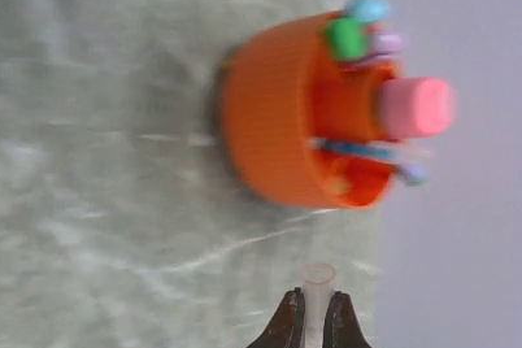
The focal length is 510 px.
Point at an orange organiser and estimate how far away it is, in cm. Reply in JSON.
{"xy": [287, 96], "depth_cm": 33.5}
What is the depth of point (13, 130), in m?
0.27
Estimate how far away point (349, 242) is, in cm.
57.1
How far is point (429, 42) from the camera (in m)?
0.59
